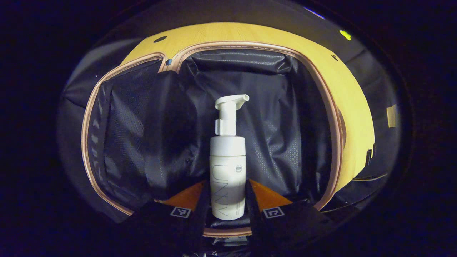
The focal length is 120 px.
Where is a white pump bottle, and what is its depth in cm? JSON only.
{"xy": [227, 167], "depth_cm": 10.1}
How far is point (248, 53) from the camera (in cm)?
14.7
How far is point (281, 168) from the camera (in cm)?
17.1
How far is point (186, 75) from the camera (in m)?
0.16
